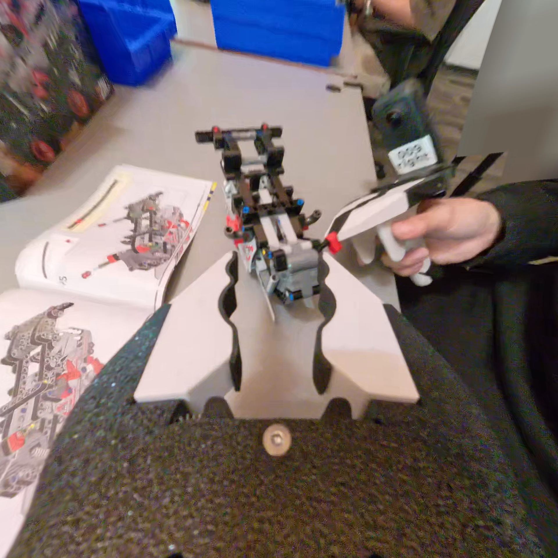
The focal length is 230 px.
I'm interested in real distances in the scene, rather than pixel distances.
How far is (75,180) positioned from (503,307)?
53.5 centimetres

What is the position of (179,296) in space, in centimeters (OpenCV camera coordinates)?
(-4.1, 0.7, 9.8)

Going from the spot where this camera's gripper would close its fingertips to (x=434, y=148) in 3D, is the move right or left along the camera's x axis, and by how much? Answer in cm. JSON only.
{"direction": "right", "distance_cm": 15.6}

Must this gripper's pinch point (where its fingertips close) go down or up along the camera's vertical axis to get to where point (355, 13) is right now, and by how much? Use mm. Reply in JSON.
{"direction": "up", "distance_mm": 970}

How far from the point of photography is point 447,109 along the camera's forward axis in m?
2.283

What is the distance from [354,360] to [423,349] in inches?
0.93

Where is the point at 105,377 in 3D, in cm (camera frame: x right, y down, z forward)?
(-4.9, 2.8, 6.6)

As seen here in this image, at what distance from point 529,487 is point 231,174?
36.5 cm

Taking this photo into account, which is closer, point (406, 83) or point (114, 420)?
point (114, 420)

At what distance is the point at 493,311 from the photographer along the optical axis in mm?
280

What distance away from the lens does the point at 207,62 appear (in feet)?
1.642

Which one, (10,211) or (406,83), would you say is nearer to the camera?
(406,83)

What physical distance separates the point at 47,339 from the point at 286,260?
0.199 meters

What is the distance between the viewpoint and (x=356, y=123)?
44.8cm

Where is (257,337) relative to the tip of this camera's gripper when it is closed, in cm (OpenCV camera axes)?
(-2.0, 6.9, 6.5)

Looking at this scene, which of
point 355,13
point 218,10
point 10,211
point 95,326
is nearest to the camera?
point 95,326

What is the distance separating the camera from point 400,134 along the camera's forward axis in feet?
0.793

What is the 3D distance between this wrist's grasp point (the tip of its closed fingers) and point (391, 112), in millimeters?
203

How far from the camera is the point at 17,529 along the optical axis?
0.139 meters

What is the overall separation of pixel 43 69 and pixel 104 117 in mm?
88

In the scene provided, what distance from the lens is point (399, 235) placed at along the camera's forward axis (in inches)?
7.62

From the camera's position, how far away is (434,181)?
190 millimetres

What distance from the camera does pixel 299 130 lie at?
1.346 feet

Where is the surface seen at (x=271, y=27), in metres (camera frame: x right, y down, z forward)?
(-0.017, -0.545, 0.507)

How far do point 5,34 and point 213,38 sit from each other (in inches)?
19.62

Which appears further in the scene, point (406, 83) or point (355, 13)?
point (355, 13)

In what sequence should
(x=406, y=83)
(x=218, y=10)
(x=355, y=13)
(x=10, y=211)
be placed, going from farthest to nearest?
(x=355, y=13) → (x=218, y=10) → (x=10, y=211) → (x=406, y=83)
